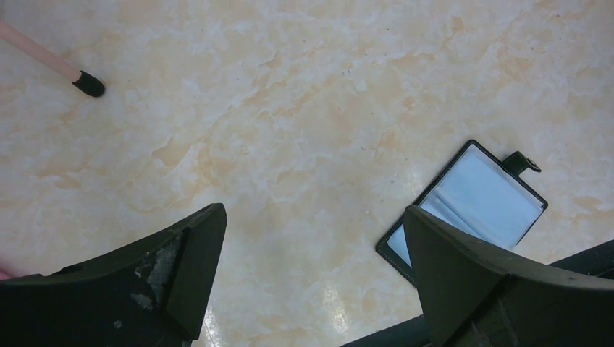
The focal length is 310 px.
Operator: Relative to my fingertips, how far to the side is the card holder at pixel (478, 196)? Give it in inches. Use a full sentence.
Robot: In the left-right direction, the card holder at pixel (478, 196) is displaced from the claw by 6.7 inches to the right.
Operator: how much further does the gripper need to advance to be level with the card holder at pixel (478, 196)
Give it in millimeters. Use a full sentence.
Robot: The axial distance from the jaws to the card holder at pixel (478, 196) is 105 millimeters.
